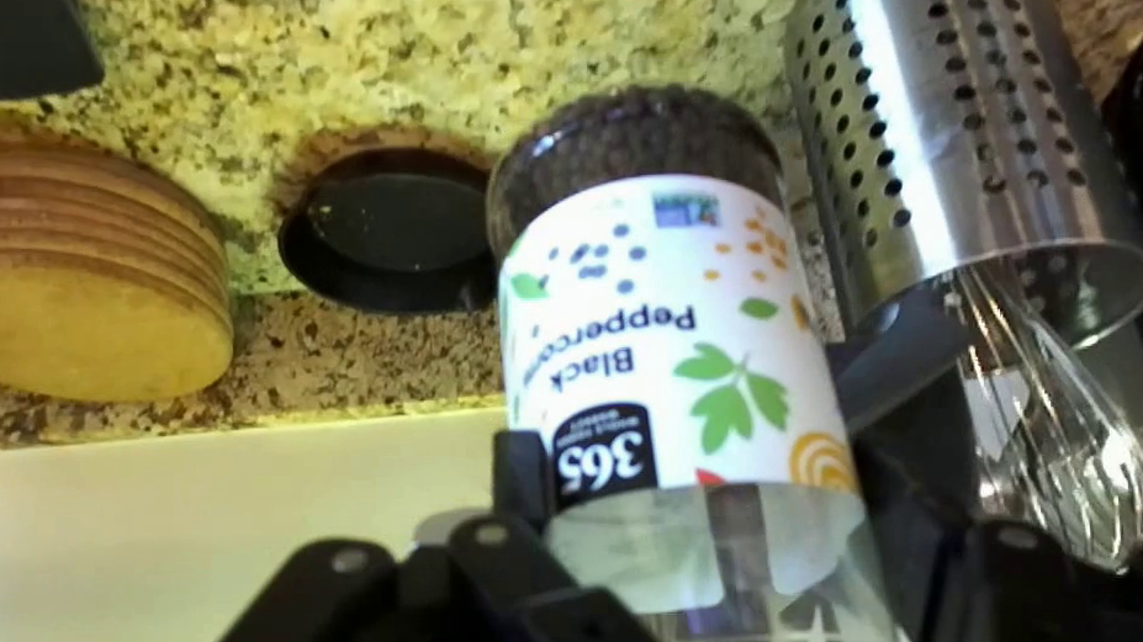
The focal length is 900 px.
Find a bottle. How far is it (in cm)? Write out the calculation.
Pixel: (662, 349)
Opposite edges: (542, 439), (827, 366)
Span in the image = √((827 − 542)² + (439 − 366)²) = 294 px
True span ≈ 5.2 cm
Distance = focal length × true span / span in the image = 900 × 5.2 / 294 = 15.9 cm
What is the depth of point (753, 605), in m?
0.135
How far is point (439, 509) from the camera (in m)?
0.607
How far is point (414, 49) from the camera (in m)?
0.462
